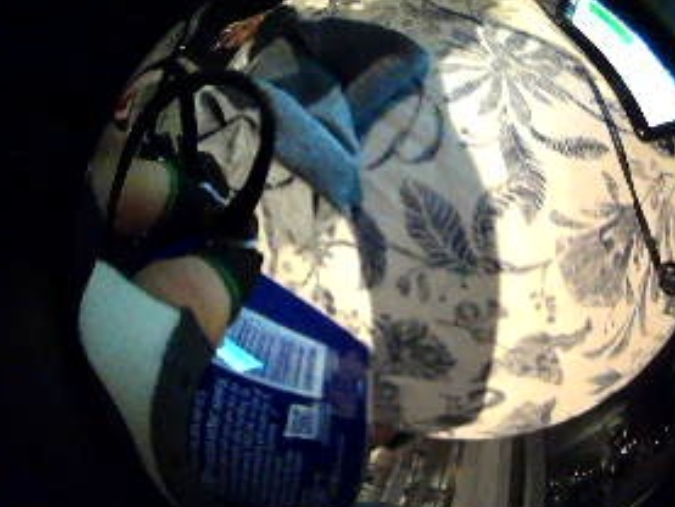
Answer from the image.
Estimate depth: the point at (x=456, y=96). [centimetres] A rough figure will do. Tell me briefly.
Depth: 9 centimetres.
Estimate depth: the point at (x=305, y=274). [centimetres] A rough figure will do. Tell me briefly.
Depth: 21 centimetres.
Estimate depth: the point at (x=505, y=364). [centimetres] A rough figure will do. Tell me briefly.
Depth: 11 centimetres.
